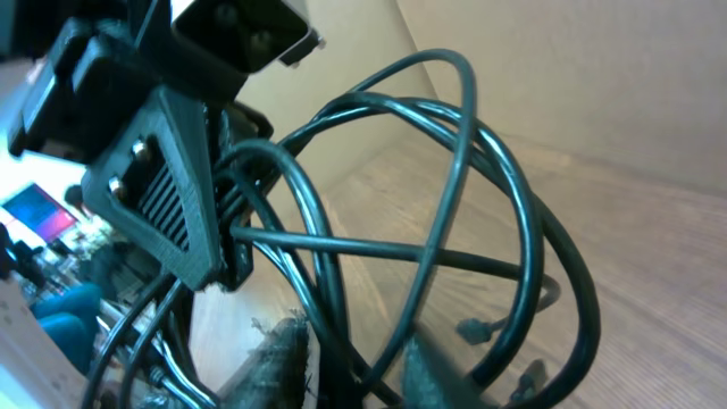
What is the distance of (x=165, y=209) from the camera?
145 millimetres

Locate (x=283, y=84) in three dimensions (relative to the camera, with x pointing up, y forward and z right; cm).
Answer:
(28.4, 88.8, -18.7)

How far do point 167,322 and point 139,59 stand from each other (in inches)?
4.11

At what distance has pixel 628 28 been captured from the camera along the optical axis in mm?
382

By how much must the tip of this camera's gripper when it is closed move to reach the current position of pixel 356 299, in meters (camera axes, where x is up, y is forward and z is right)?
(-0.119, 0.491, -0.008)

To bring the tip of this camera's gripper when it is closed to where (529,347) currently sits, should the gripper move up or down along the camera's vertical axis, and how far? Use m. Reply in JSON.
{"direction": "down", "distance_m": 0.114}

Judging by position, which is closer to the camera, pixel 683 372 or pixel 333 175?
pixel 683 372

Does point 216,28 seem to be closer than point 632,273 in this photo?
Yes

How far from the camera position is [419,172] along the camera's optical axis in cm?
81.4

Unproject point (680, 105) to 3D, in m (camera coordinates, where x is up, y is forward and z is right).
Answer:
(0.102, 0.382, 0.334)

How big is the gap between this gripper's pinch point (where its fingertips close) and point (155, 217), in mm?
104

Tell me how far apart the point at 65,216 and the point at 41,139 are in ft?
9.58

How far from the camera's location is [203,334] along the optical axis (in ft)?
2.49

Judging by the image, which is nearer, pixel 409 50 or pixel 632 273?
pixel 632 273

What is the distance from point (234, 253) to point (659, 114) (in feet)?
1.58

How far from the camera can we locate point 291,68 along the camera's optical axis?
2.878ft

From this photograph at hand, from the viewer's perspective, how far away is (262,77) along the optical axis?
34.17 inches

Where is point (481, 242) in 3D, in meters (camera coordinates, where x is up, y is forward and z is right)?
(-0.058, 0.539, 0.175)

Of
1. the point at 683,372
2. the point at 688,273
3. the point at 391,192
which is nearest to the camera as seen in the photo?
the point at 683,372

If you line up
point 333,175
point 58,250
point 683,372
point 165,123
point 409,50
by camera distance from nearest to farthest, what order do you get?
point 165,123, point 683,372, point 409,50, point 333,175, point 58,250

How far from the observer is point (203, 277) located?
0.13 m

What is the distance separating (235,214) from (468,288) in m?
0.40

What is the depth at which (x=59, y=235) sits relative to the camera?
94.16 inches

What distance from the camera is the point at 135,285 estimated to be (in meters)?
3.00

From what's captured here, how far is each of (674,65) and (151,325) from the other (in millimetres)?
486

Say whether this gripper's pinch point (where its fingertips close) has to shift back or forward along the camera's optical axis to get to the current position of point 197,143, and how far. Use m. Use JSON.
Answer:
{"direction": "forward", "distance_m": 0.050}

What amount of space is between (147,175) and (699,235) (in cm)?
49.4
